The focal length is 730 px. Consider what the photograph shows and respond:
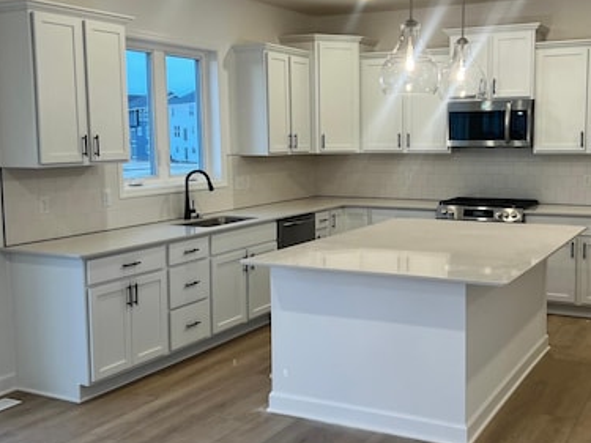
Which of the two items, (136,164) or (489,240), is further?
(136,164)

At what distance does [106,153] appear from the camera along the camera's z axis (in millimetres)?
4613

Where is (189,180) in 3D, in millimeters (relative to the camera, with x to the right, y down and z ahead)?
(-825, -323, 5811)

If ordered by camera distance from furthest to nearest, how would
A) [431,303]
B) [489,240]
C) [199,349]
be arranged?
[199,349]
[489,240]
[431,303]

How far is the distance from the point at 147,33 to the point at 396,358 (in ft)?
10.0

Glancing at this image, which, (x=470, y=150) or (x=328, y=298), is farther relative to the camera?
(x=470, y=150)

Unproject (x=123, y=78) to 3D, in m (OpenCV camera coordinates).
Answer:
(-1.08, -0.91, 4.71)

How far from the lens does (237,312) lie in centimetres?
538

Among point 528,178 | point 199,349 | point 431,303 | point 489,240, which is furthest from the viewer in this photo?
point 528,178

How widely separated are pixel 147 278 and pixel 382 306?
161 centimetres

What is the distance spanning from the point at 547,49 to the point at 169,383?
13.1ft

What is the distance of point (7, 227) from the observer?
4416mm

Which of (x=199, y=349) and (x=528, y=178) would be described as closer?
(x=199, y=349)

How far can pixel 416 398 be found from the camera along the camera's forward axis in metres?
3.61

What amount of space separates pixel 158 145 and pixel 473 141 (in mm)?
2687

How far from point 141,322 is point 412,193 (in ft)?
11.3

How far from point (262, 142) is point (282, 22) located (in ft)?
4.61

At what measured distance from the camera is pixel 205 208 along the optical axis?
597 centimetres

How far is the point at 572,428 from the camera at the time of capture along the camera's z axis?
3.67 metres

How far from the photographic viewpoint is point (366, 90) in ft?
22.6

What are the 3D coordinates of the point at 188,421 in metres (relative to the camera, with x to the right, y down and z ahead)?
(-0.56, 1.06, 3.93)

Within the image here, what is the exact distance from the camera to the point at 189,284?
16.0 feet

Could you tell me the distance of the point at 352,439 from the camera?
3.64m
